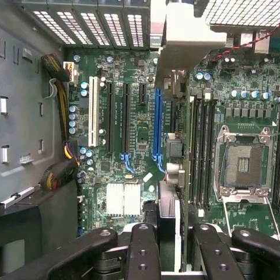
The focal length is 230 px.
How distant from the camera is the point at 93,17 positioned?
0.675 ft

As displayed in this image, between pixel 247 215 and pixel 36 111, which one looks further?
pixel 247 215

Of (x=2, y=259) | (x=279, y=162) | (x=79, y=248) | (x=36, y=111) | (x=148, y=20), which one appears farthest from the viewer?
(x=279, y=162)

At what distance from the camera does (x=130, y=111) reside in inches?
11.68

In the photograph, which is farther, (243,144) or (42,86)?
(243,144)

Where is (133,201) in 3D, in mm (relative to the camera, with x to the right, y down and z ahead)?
(-8, 81, 300)

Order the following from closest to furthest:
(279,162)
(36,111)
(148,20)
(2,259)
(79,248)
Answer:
(79,248), (2,259), (148,20), (36,111), (279,162)

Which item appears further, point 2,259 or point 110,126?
point 110,126

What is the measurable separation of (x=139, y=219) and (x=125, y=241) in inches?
8.08

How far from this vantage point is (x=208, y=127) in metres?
0.292

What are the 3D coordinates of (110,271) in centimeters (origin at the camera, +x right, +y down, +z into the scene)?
(-1.3, 5.6, 9.8)

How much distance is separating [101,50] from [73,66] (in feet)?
0.142

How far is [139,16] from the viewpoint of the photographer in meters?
0.199

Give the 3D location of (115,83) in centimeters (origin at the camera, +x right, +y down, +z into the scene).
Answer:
(-3.1, -7.1, 29.5)

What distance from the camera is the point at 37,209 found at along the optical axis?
193 millimetres

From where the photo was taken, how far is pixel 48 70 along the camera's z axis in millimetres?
235

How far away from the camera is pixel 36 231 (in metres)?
0.193

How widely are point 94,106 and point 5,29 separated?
4.77 inches

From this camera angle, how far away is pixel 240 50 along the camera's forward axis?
0.893 feet

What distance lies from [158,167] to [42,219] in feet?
0.487

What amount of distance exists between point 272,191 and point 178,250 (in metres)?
0.239

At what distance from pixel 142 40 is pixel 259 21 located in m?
0.128

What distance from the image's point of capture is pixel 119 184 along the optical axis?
30.2 centimetres
